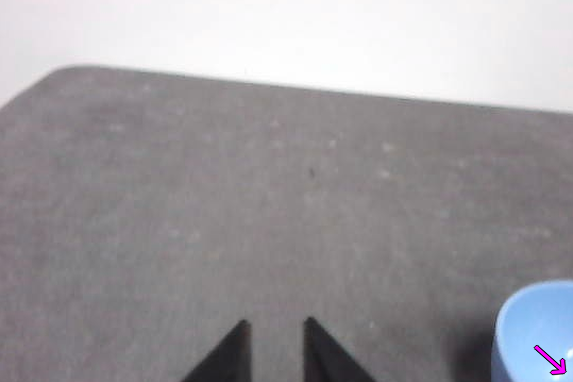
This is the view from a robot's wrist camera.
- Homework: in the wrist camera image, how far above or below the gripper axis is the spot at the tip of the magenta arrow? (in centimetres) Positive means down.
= +10.5
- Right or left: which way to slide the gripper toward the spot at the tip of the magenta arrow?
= right
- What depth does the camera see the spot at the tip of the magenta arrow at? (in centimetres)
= 27.1
